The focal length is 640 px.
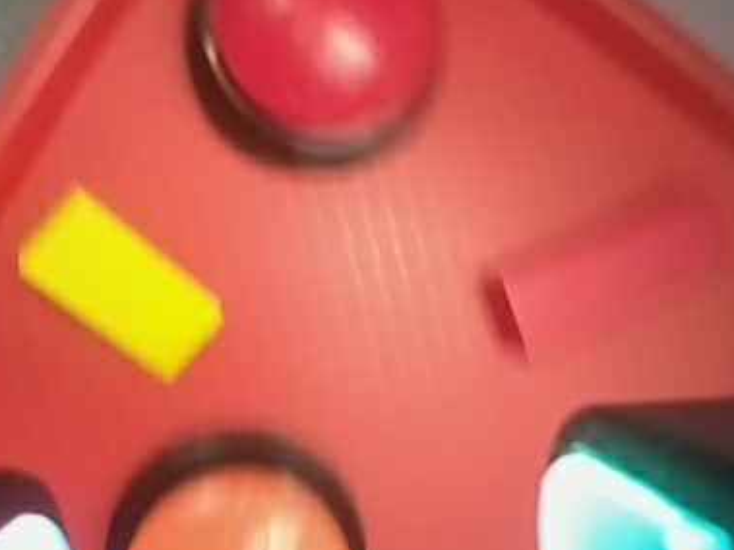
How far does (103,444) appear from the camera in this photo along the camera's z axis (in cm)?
20.7

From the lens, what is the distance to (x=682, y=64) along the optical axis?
0.776ft

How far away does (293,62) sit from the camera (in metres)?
0.191

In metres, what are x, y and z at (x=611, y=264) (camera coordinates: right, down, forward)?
(0.088, -0.004, 0.235)

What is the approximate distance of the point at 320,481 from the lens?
0.221 m

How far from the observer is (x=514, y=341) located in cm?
23.5

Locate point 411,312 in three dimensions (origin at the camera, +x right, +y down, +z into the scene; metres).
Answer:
(0.016, 0.013, 0.228)

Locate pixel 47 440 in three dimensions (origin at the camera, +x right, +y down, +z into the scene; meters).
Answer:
(-0.106, 0.055, 0.203)

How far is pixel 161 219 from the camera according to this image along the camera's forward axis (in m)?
0.211

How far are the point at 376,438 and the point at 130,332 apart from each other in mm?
92

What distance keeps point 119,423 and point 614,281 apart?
181 millimetres

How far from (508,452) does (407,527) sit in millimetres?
45

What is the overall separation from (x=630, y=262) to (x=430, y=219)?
0.075m

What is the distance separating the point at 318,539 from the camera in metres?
0.190

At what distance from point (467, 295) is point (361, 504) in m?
0.083

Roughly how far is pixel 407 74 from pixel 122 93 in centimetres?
9.4

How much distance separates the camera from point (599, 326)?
240 mm

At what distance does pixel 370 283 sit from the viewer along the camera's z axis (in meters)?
0.225
